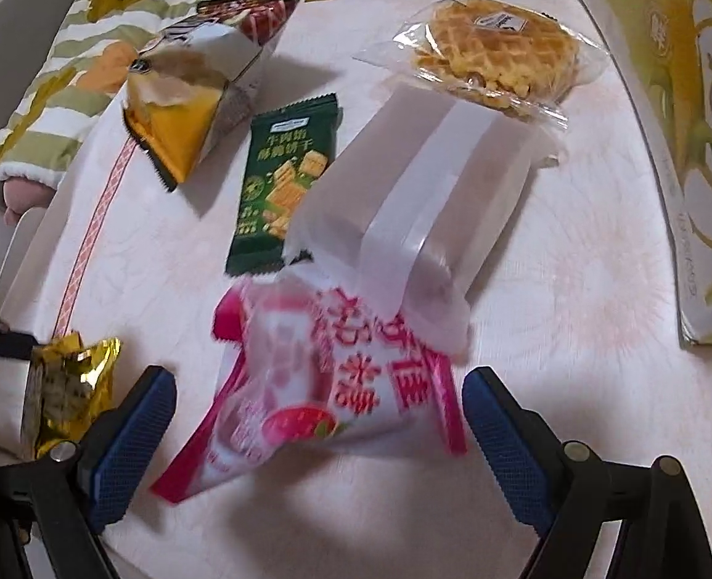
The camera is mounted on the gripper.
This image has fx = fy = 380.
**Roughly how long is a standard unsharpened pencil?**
A standard unsharpened pencil is about 19 centimetres long.

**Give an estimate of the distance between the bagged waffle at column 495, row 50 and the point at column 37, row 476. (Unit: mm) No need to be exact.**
Roughly 221 millimeters.

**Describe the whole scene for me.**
Several packaged snacks lie on a pale surface with a faint pink pattern, including a waffle in a clear wrapper, a green packet and a pink and white packet. Two dark gripper jaws with blue pads reach in from the bottom of the view. Some striped fabric is visible in the top left corner.

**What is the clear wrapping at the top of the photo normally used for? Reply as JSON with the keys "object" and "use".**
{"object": "clear wrapper", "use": "keeping food fresh and clean"}

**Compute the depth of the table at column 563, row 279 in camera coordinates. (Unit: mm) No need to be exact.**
Roughly 131 millimeters.

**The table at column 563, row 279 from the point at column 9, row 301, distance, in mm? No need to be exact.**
Roughly 341 millimeters.

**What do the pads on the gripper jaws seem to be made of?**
They seem to be made of a blue rubber-like material.

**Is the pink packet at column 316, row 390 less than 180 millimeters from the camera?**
Yes.

